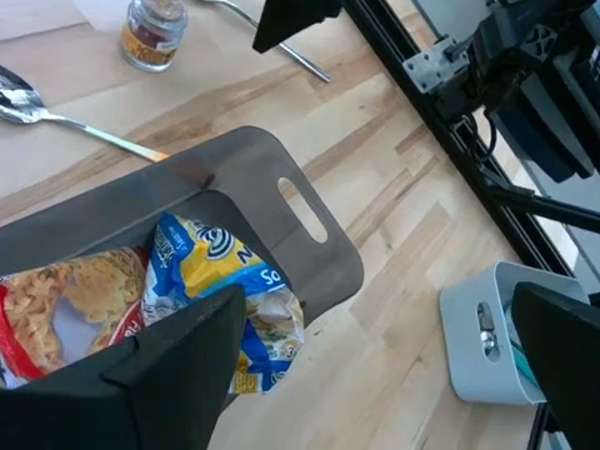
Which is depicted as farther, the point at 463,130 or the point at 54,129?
the point at 463,130

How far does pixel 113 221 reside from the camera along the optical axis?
277 millimetres

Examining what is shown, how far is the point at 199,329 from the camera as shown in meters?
0.082

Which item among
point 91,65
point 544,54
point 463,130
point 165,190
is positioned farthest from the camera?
point 463,130

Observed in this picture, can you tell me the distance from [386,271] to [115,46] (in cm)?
31.5

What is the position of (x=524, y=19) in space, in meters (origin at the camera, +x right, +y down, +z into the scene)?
(0.243, -0.223, 0.413)

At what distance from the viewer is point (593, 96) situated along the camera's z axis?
814 mm

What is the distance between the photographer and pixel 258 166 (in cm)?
30.9

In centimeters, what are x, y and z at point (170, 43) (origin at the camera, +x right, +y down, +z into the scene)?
(-10.1, -14.4, 33.2)

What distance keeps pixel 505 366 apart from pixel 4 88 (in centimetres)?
44.2

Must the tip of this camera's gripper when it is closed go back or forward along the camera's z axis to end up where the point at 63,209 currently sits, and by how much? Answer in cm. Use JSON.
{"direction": "forward", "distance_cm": 10.0}

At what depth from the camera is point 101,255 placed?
0.217m

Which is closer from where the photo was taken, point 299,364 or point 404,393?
point 299,364

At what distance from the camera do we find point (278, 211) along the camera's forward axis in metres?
0.324

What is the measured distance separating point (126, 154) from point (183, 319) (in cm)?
26.4

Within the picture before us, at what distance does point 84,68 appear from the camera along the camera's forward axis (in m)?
0.324

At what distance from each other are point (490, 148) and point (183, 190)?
0.467 m

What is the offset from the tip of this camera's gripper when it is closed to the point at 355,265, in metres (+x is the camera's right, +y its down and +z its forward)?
(0.018, 0.009, 0.180)

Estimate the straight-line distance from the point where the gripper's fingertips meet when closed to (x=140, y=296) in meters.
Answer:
0.152

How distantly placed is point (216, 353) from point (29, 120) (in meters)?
0.270

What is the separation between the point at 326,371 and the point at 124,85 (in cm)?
28.4

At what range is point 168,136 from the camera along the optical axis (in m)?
0.340

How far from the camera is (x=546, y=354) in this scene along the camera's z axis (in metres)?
0.086

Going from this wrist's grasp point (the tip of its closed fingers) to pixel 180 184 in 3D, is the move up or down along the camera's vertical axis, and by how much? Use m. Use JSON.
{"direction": "up", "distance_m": 0.050}

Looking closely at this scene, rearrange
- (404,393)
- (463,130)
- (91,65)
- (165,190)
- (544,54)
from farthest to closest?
(463,130) > (544,54) > (404,393) > (91,65) > (165,190)

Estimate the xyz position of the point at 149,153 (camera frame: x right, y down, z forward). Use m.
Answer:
(-0.114, -0.055, 0.324)

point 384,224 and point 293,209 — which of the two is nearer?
point 293,209
